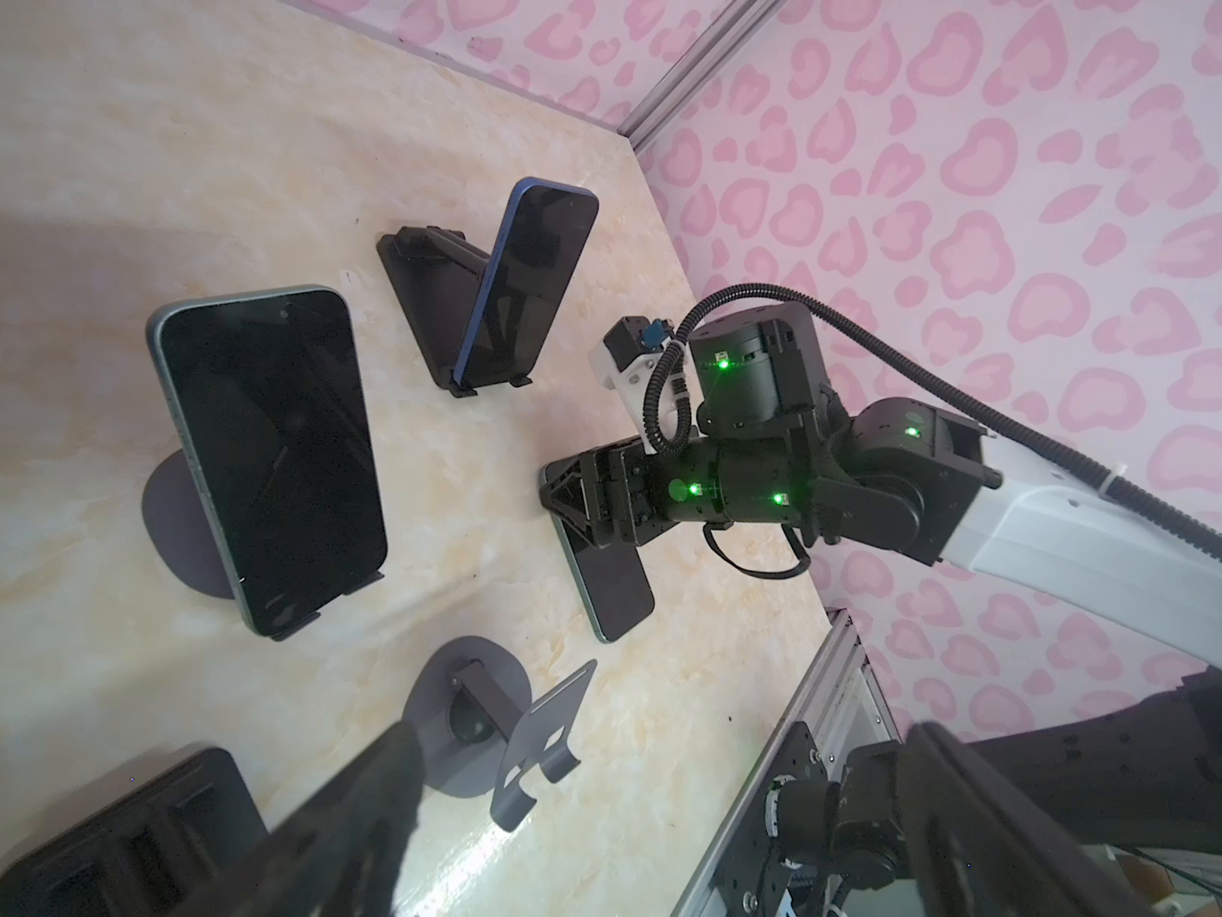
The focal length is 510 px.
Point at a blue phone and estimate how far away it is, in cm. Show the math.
Pixel: (551, 215)
Edge pixels: (492, 381), (561, 184)
Size in pixels = √((561 - 492)² + (381 - 184)²) = 209 px
Actual size ≈ 14.2 cm
Depth = focal length × actual size / size in pixels = 510 × 14.2 / 209 = 34.7 cm
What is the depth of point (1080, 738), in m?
0.33
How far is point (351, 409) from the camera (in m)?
0.25
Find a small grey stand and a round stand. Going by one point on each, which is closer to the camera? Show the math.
Small grey stand: pixel (484, 733), depth ≈ 32.1 cm
Round stand: pixel (173, 513), depth ≈ 24.9 cm
Compare the depths: 24.9 < 32.1
Answer: round stand
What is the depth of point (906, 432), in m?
0.27
